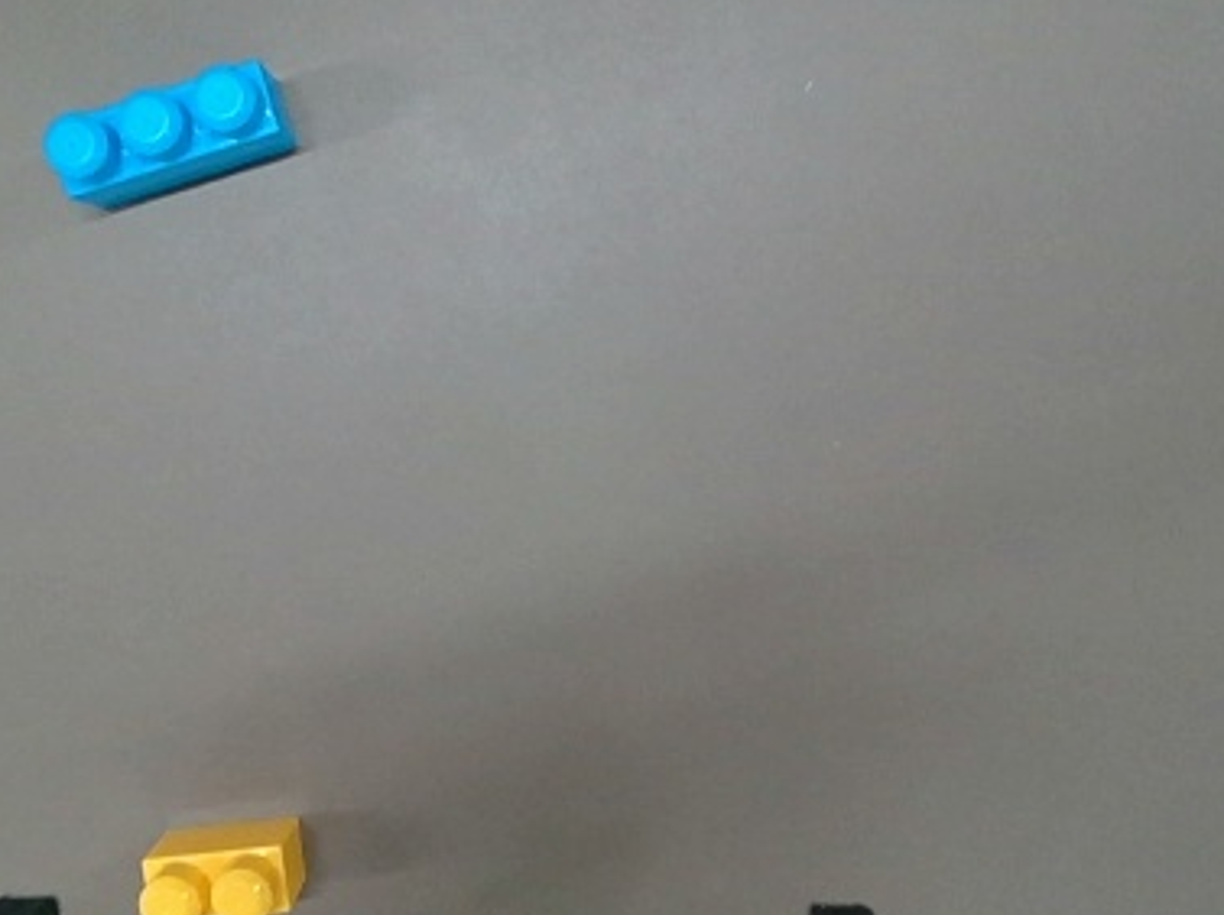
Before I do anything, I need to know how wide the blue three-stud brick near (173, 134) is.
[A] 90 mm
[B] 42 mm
[B] 42 mm
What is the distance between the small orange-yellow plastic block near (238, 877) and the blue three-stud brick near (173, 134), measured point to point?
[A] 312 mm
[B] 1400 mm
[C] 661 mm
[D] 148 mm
[A] 312 mm
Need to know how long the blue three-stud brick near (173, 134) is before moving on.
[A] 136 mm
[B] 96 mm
[B] 96 mm
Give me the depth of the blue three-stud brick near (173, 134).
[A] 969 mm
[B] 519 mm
[B] 519 mm
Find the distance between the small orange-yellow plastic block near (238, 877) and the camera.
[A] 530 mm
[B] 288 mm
[A] 530 mm
